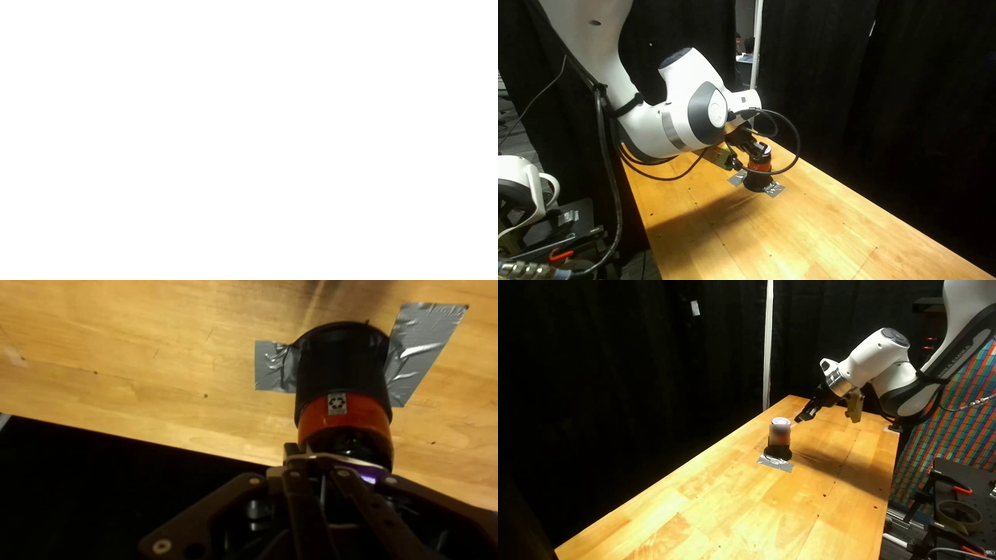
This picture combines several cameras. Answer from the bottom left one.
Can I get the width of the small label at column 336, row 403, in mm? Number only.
14

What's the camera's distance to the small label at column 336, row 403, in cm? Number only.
22

